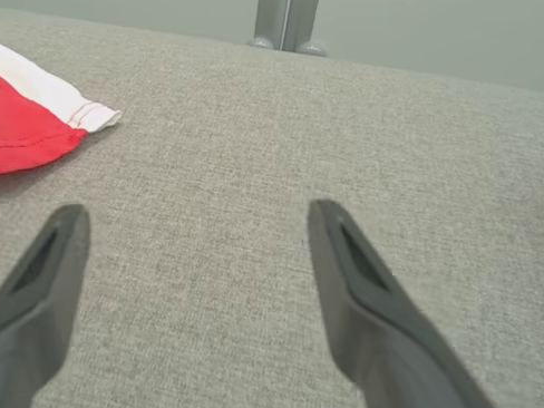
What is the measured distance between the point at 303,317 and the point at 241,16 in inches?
22.18

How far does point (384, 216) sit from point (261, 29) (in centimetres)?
51.0

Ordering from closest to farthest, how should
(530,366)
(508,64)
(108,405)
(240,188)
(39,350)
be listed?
1. (39,350)
2. (108,405)
3. (530,366)
4. (240,188)
5. (508,64)

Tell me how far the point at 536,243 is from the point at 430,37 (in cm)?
49.3

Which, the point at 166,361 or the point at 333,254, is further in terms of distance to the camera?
the point at 166,361

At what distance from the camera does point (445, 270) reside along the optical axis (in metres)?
0.228

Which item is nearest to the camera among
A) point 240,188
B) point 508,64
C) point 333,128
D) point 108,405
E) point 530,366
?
point 108,405

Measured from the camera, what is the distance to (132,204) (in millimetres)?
226

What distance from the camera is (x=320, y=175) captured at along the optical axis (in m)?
0.262

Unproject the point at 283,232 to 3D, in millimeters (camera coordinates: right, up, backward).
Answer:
(4, -12, -228)

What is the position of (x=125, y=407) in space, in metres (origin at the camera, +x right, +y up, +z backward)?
(-0.044, -0.061, -0.162)

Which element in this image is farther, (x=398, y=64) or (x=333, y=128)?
(x=398, y=64)

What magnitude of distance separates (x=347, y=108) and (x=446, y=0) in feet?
1.349

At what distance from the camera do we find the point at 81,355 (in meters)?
0.172

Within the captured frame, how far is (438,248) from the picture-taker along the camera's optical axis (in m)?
0.236

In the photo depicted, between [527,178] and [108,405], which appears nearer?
[108,405]

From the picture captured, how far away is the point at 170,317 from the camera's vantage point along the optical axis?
0.188 metres

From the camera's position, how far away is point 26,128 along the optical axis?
0.749 ft

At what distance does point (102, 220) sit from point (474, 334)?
0.143 m

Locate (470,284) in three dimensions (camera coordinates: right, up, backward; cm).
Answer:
(7.4, -3.1, -22.4)

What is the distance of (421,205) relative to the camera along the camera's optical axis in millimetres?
256

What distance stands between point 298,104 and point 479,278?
139mm

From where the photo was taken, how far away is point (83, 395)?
0.532 ft
